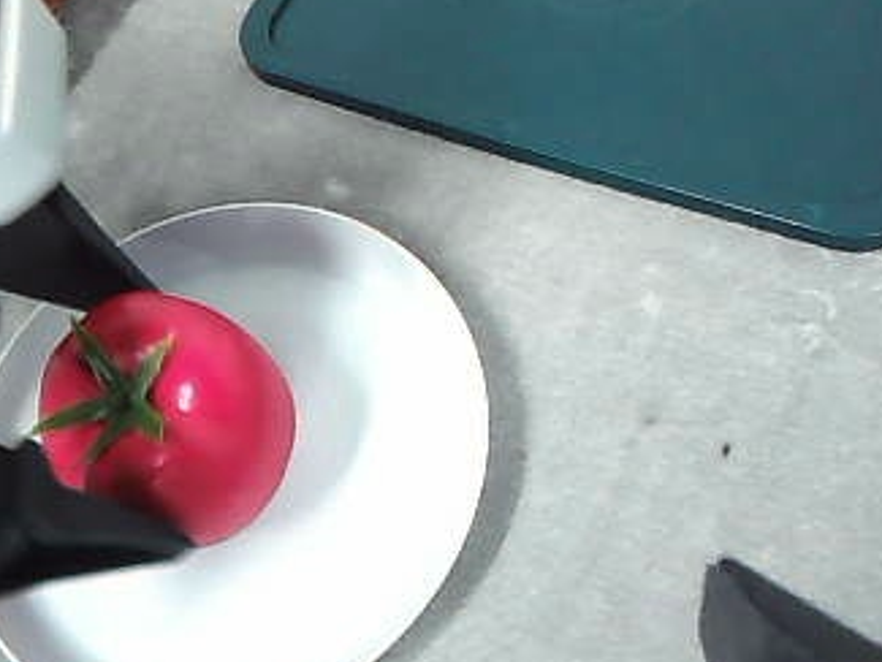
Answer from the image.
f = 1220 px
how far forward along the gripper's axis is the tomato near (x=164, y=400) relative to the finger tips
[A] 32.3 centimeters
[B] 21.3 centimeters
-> [B]
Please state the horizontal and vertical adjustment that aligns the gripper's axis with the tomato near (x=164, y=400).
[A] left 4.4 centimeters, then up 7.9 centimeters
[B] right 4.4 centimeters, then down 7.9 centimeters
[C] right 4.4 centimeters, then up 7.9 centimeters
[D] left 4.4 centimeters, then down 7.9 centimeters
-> [D]
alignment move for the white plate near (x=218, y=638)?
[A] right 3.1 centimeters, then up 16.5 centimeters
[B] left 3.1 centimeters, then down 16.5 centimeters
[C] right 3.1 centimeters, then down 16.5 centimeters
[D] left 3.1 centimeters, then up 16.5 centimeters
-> [B]
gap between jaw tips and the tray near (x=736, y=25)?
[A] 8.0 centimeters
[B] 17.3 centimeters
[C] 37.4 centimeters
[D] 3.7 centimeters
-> [C]
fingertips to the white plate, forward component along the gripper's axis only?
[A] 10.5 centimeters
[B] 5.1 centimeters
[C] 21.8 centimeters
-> [C]
